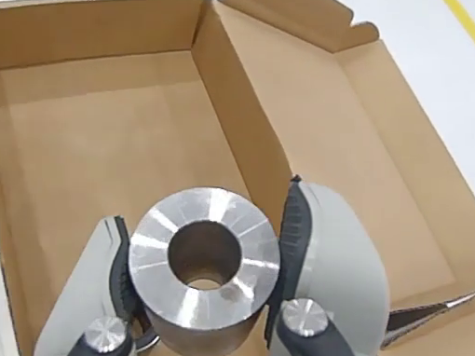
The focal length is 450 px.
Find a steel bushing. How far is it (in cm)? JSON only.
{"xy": [199, 301], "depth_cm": 10.6}
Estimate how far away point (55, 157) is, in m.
0.374
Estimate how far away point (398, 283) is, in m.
0.359
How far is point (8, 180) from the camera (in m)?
0.356
